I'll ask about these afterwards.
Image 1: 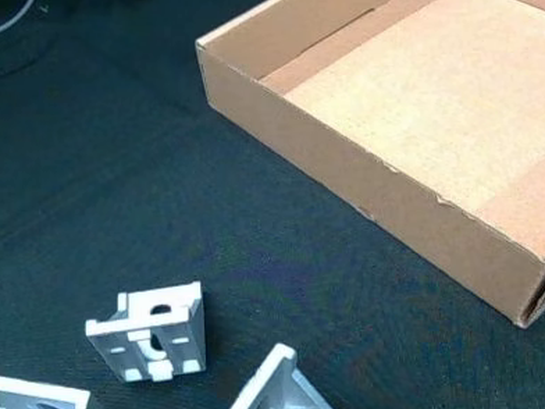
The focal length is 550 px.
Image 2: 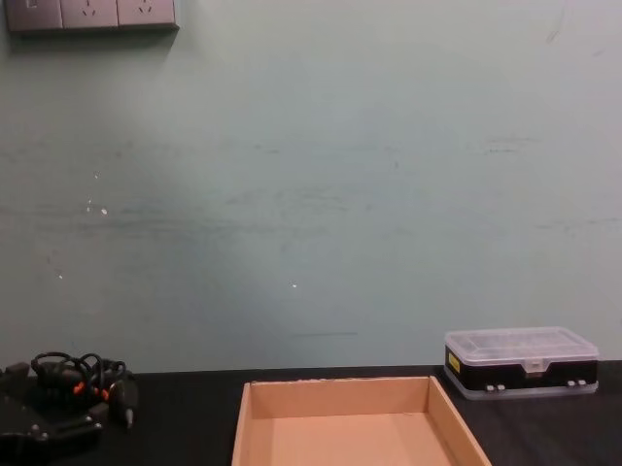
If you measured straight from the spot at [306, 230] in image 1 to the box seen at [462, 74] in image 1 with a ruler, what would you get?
Approximately 13.8 centimeters.
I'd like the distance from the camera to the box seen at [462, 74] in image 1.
The box seen at [462, 74] in image 1 sits about 31.5 centimeters away.
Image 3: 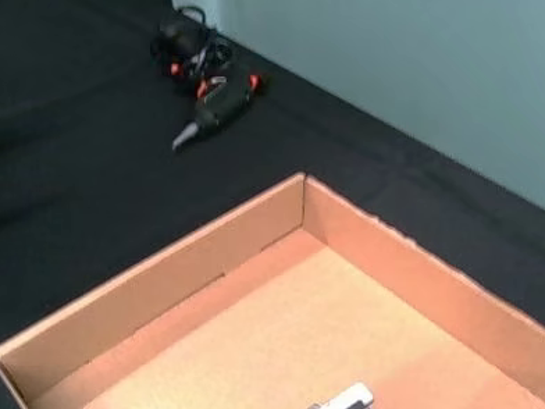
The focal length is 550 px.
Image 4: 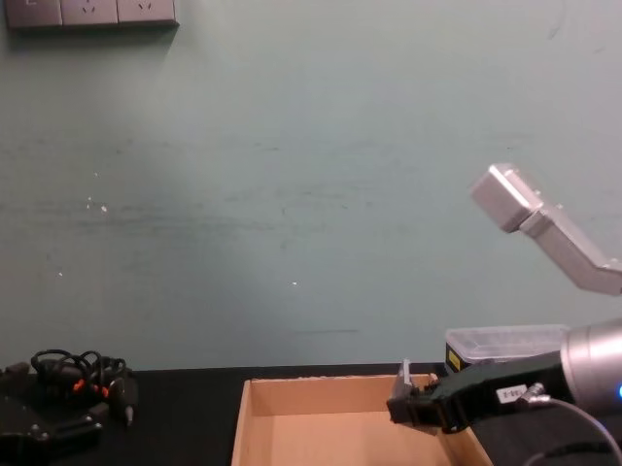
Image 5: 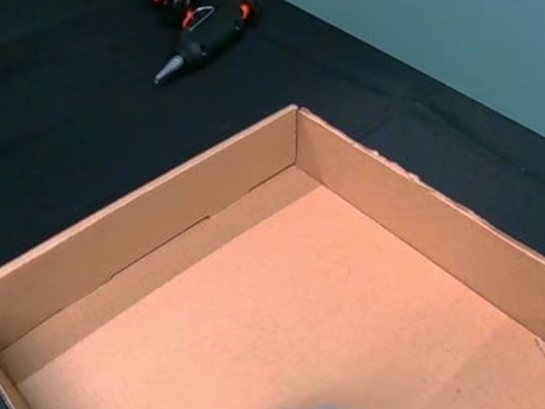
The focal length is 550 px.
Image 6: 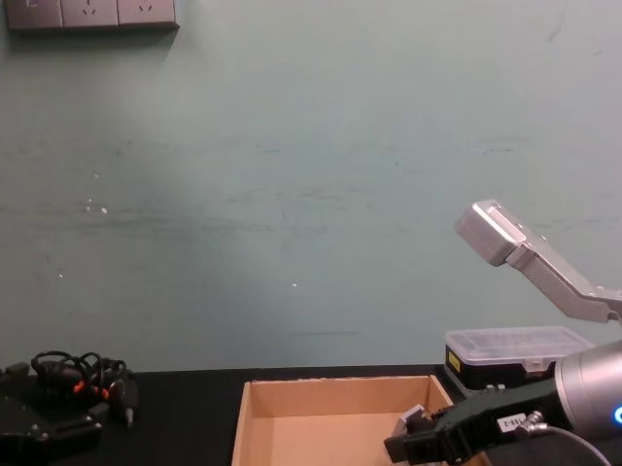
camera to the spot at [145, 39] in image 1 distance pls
Somewhere near 36.4 centimeters.
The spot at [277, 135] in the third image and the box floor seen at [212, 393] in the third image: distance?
Approximately 23.3 centimeters.
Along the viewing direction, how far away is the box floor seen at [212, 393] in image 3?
Approximately 26.6 centimeters.
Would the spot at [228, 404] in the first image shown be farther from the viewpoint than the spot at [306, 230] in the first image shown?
No.
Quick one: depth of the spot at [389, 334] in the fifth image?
Estimated at 25.2 centimeters.
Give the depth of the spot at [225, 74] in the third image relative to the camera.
It's roughly 45.3 centimeters from the lens.
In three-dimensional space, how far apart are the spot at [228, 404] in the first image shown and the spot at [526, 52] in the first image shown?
That's roughly 25.8 centimeters.
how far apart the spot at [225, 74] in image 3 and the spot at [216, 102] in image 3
The distance is about 2.8 centimeters.
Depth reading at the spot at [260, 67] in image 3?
About 52.7 centimeters from the camera.
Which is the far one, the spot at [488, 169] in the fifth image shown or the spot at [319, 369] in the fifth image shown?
I think the spot at [488, 169] in the fifth image shown.
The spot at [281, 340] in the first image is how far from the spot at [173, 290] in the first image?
Best guess: 4.9 centimeters.
